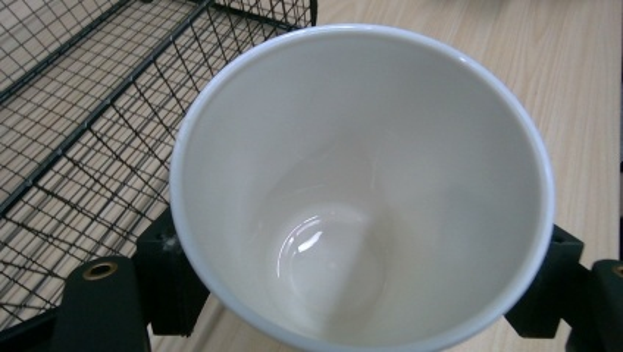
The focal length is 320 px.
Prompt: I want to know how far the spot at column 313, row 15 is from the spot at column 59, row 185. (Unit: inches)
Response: 9.1

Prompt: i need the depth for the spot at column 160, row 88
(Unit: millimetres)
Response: 265

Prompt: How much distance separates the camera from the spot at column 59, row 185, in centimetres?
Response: 21.8

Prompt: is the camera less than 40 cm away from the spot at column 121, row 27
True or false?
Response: True.

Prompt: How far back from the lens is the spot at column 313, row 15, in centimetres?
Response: 26.8

